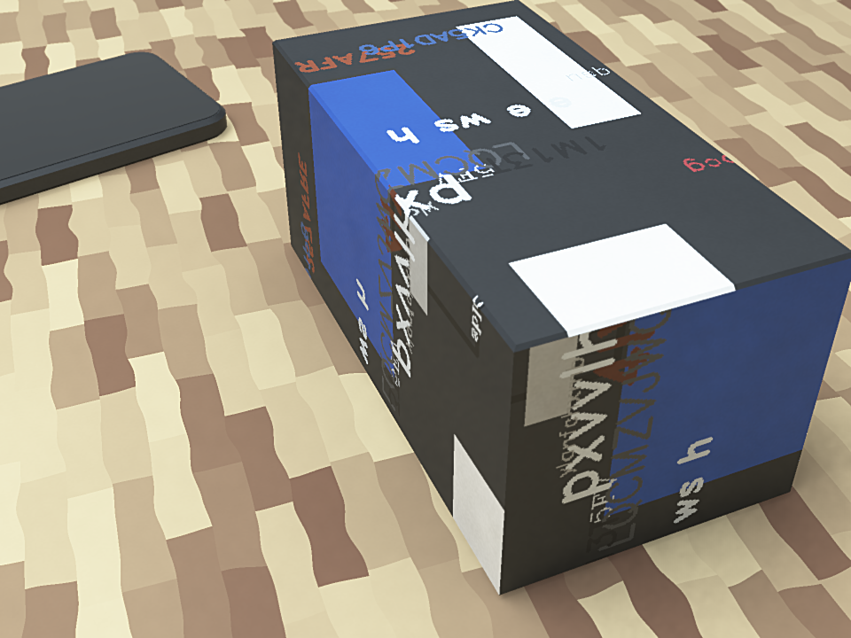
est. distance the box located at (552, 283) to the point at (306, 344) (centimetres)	10.7
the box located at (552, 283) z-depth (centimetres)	19.6
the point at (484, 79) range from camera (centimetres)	26.4
